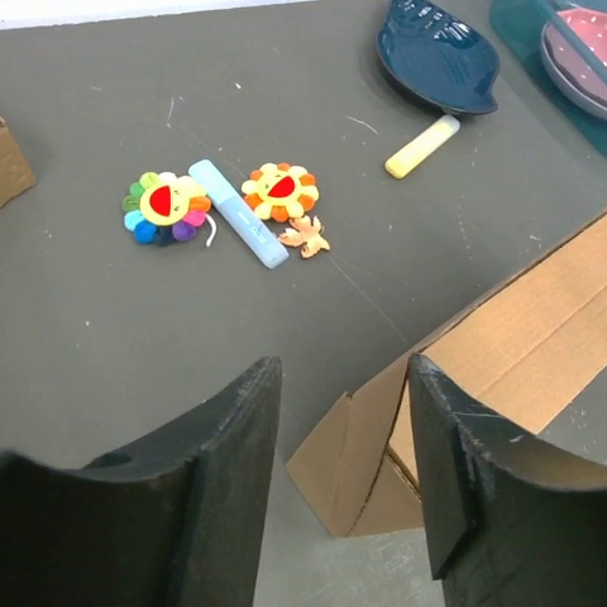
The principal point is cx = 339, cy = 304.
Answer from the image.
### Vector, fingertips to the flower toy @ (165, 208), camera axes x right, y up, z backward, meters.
(-0.145, 0.099, -0.258)

